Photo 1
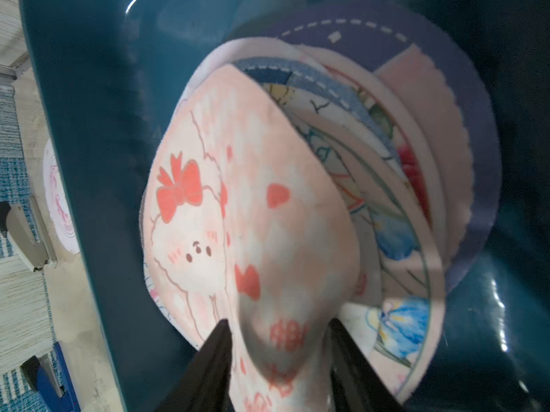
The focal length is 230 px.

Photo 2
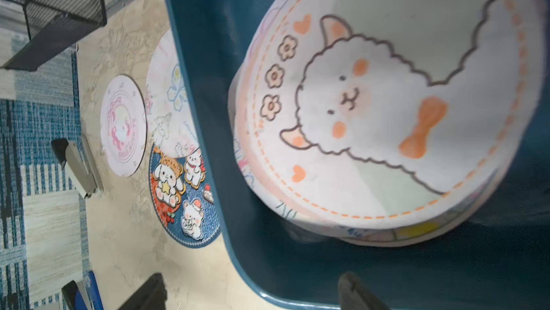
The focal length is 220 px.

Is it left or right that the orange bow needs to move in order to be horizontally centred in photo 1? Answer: right
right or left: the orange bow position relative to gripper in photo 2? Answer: right
